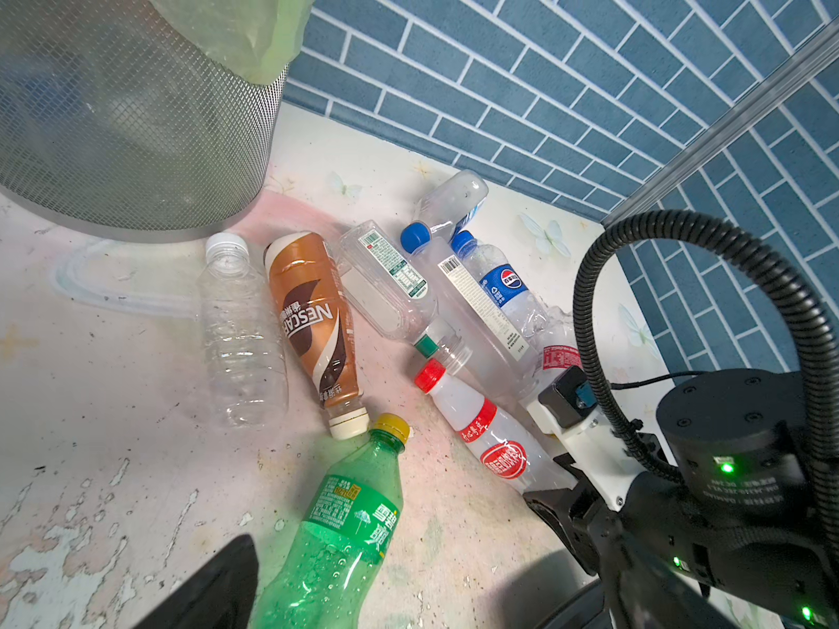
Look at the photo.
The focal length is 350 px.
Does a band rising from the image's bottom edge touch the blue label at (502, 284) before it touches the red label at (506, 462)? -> No.
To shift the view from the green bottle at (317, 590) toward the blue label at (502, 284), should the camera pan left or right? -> Right.
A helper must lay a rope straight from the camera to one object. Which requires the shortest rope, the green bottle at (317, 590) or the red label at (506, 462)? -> The green bottle.
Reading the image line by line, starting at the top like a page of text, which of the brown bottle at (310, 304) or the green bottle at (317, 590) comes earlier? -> The brown bottle.
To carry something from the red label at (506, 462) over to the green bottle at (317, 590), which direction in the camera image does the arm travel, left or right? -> Left.
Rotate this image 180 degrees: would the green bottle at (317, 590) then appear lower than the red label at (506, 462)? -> No.
